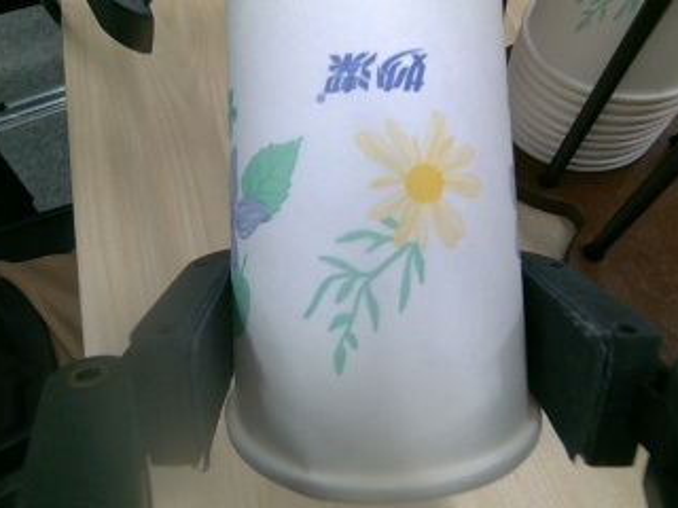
Is the surface at (448, 307) at a shallower depth than the surface at (98, 221)?
A) No B) Yes
B
Say which is more distant from the camera: the white flower-printed paper cup at (378, 242) or the surface at (657, 109).
A) the white flower-printed paper cup at (378, 242) B) the surface at (657, 109)
B
Which is farther from the spot the photo was taken from, the surface at (560, 229) or the surface at (259, 312)?
A) the surface at (560, 229) B) the surface at (259, 312)
A
What is the depth value of the surface at (272, 98)?
A) 2.0 cm B) 4.3 cm C) 6.4 cm D) 2.9 cm
C
Could you work out the distance between the surface at (657, 109) and the white flower-printed paper cup at (378, 242)?
A) 10.4 cm B) 41.1 cm C) 26.0 cm D) 16.5 cm
D
Report the depth value at the surface at (526, 111).
A) 31.7 cm B) 51.1 cm C) 19.6 cm
C
